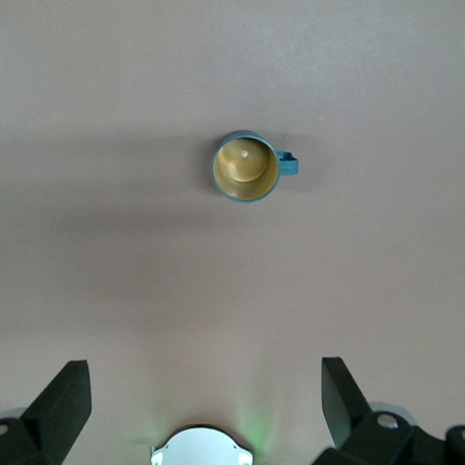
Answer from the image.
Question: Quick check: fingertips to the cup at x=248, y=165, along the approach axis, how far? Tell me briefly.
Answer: 40 cm from the fingertips.

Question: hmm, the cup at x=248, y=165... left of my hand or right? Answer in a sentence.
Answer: Pretty sure it's right.

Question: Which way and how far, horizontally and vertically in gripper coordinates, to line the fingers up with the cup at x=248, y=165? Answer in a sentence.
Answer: Move the gripper 4 cm to the right and 9 cm up.

